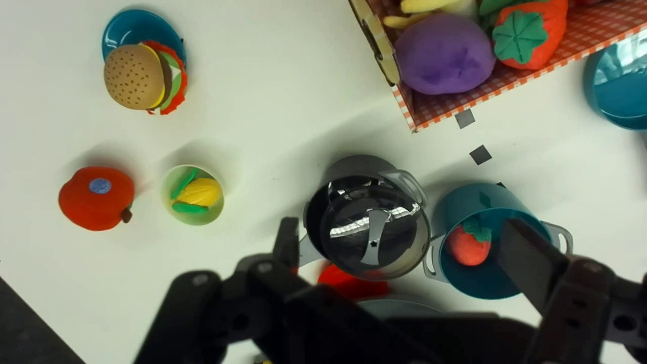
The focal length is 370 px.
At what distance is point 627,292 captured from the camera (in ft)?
0.36

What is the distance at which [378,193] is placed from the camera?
0.36m

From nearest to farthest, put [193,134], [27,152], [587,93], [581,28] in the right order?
[581,28] < [587,93] < [193,134] < [27,152]

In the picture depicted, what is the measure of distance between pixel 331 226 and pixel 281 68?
18.9 cm

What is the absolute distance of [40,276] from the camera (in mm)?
582

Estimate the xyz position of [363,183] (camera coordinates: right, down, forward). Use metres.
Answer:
(0.038, 0.001, 0.365)

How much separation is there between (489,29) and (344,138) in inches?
7.37

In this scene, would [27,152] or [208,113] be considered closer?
[208,113]

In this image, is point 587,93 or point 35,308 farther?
point 35,308

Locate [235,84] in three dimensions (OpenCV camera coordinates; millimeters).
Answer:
(-104, -115, 434)

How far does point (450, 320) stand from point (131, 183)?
0.48 meters

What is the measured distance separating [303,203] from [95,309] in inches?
15.66

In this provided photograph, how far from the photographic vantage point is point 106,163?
49.1 centimetres

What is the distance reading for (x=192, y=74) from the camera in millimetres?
435

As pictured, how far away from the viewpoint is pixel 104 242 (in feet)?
1.78

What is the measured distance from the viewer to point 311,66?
417 millimetres

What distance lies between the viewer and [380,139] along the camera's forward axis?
44.0cm

